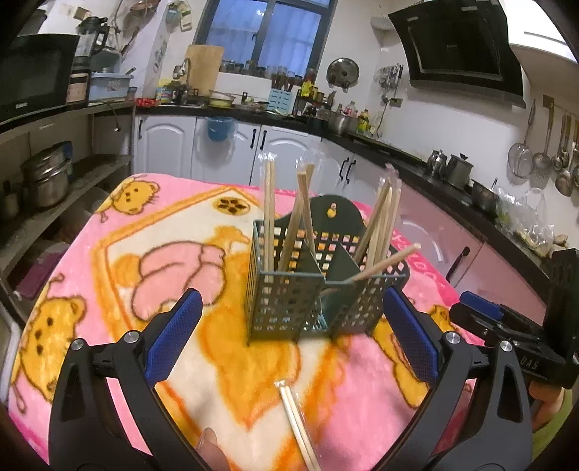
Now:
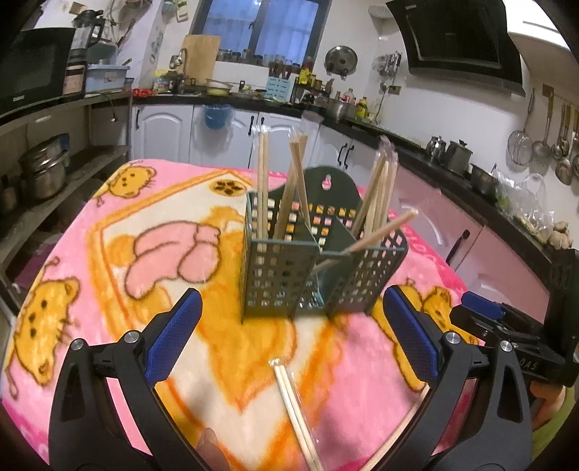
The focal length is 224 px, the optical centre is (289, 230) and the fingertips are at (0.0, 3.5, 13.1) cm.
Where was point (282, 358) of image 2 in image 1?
[287, 379]
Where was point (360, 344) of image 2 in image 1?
[361, 365]
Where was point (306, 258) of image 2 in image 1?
[312, 288]
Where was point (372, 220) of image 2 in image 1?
[375, 245]
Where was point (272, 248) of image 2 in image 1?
[279, 279]
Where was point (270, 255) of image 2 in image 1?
[276, 286]
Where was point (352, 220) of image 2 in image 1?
[356, 245]
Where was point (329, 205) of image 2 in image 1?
[333, 233]
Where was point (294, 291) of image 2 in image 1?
[299, 316]
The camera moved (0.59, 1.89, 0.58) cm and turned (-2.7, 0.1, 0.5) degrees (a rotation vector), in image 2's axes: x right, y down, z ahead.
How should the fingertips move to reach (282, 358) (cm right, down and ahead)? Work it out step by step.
Match in image 1: (287, 379)
Lens distortion: too large to triangulate
Depth by eye: about 20.2 cm
Right of the camera: about -0.7 cm
Down from the camera: about 13.1 cm
From the fingertips = (right, down, depth) - fingertips = (-0.7, 13.1, 20.2) - (0.0, 3.5, 13.1) = (-0.7, 9.6, 7.1) cm
Between the fingers? no
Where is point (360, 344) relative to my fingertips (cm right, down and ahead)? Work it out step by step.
Match in image 1: (361, 365)
Lens distortion: too large to triangulate
Depth by eye: about 23.2 cm
Right of the camera: about 8.5 cm
Down from the camera: about 13.7 cm
From the fingertips = (right, down, depth) - fingertips = (8.5, 13.7, 23.2) - (0.0, 3.5, 13.1) = (8.5, 10.2, 10.1) cm
Between the fingers? no
